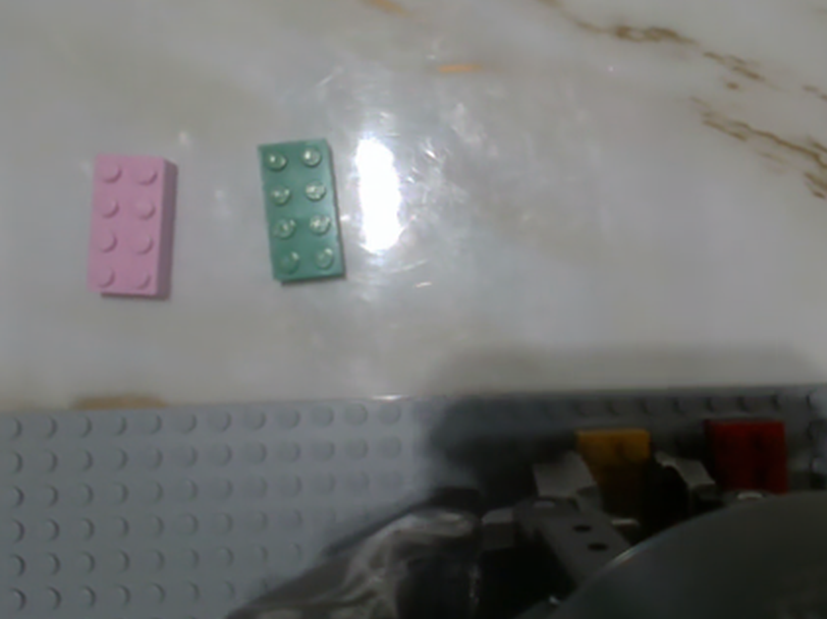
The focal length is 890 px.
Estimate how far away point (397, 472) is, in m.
0.212
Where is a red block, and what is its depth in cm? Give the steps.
Location: (747, 441)
Edge pixels: (710, 456), (786, 456)
Size in pixels = 786 - 710 = 76 px
True size ~ 1.8 cm
Distance from the camera = focal length * true size / size in pixels = 890 * 1.8 / 76 = 21.1 cm
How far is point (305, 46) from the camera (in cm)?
21.7
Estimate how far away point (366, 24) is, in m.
0.217
